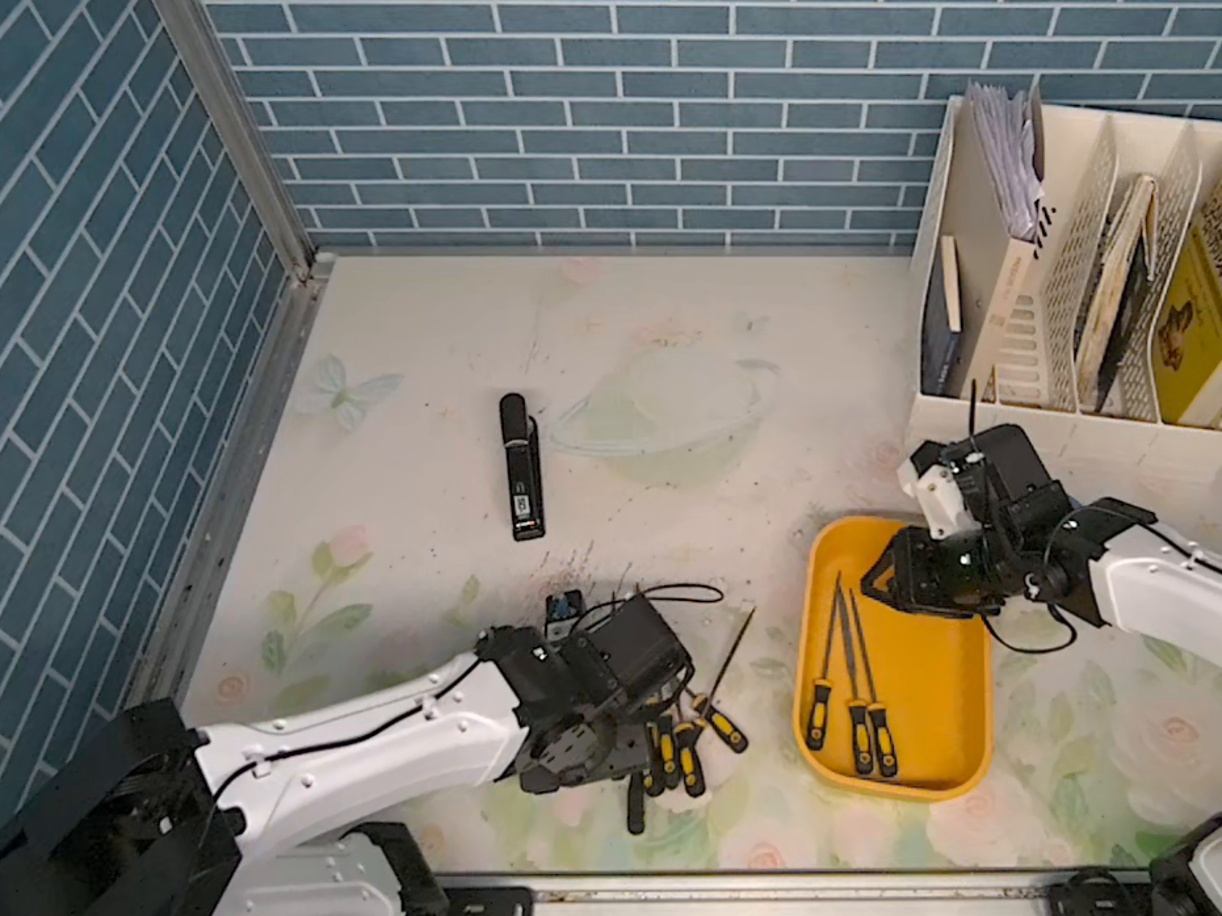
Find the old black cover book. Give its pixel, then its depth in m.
(1108, 339), 1.035 m
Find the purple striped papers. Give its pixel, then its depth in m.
(1008, 121), 0.936 m
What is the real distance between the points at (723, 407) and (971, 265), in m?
0.316
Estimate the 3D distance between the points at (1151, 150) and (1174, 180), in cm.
4.1
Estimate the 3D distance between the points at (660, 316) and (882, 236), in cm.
31.8
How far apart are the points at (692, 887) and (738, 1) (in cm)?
82.4
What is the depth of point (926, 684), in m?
0.880
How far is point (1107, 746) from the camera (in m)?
0.851
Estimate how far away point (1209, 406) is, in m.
1.002
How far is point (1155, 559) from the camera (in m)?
0.602
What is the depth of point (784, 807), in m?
0.822
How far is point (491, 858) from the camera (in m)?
0.794
